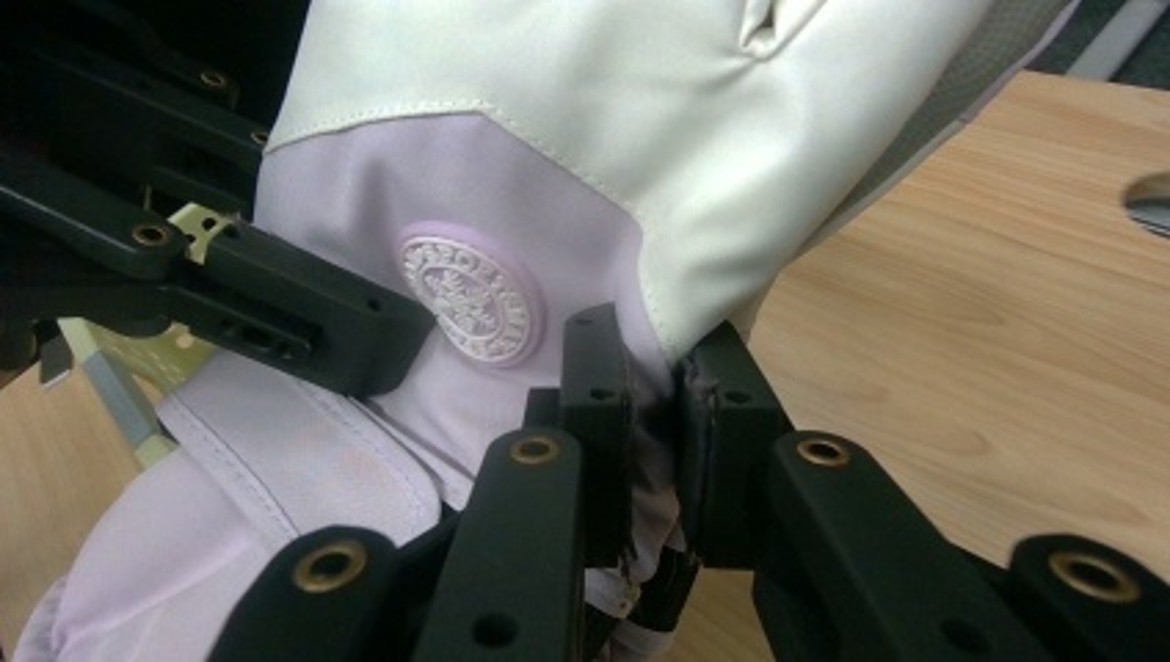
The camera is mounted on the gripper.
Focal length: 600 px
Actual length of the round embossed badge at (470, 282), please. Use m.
0.028 m

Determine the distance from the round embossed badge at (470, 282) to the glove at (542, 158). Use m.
0.024 m

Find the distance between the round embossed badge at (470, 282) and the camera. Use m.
0.098 m

